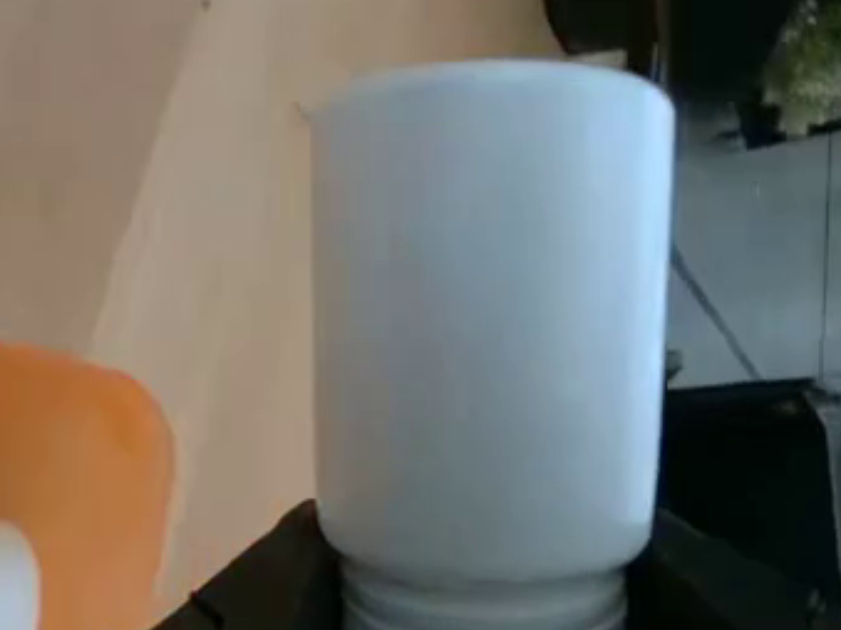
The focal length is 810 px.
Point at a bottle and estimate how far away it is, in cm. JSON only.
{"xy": [492, 164], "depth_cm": 7.2}
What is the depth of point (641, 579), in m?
0.088
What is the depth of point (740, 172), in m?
3.448
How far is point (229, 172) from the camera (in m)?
0.273
